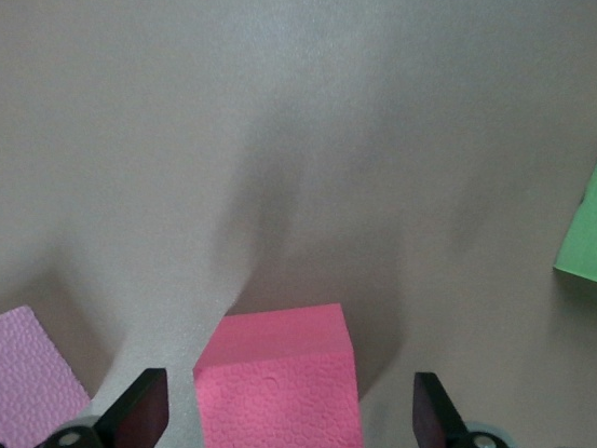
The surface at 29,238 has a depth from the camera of 21.2 cm.
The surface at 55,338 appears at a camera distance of 21.7 cm.
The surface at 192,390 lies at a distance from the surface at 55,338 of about 7.5 cm.
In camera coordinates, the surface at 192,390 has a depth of 21.7 cm.
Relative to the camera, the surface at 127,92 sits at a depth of 20.3 cm.
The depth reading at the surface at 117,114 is 20.4 cm.
